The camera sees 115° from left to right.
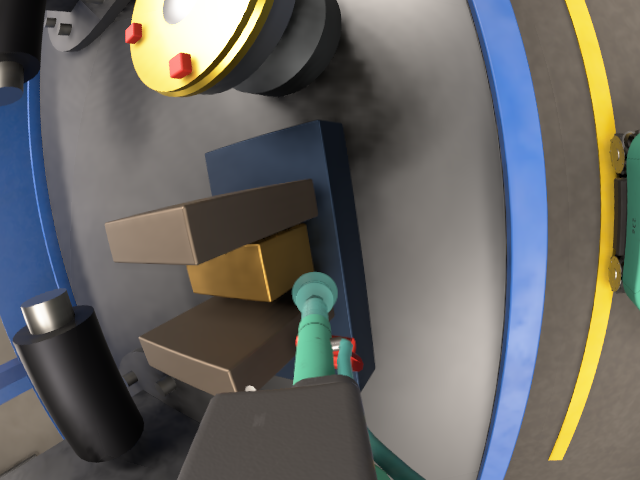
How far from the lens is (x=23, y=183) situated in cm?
87.0

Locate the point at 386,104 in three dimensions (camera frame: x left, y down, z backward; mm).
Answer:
(-62, -126, -274)

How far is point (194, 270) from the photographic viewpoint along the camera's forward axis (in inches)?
11.01

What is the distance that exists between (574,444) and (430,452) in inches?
56.45

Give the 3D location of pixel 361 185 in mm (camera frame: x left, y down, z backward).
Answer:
(-41, -54, -308)

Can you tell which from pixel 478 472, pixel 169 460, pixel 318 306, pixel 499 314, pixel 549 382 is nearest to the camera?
pixel 318 306

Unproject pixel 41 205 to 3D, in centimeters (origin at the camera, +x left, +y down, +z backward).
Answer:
(100.5, -12.4, -83.2)

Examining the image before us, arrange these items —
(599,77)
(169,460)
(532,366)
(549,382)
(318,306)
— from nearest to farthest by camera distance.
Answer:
(318,306), (532,366), (169,460), (599,77), (549,382)

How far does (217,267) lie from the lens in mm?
262

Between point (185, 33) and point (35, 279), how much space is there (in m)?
1.316

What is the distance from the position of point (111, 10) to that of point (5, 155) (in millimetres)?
922

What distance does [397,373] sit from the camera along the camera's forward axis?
1.129ft

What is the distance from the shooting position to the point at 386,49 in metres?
0.257

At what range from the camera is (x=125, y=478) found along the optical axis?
40.4cm

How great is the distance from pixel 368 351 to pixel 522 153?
0.829 ft

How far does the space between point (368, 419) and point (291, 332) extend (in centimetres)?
24.5

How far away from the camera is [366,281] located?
33.3cm

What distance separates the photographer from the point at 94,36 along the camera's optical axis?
48.1cm

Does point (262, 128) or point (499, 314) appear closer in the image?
point (499, 314)

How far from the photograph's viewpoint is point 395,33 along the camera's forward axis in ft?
0.815

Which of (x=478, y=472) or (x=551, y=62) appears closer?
(x=478, y=472)

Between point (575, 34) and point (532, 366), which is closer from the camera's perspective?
point (532, 366)

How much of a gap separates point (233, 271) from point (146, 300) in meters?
0.461
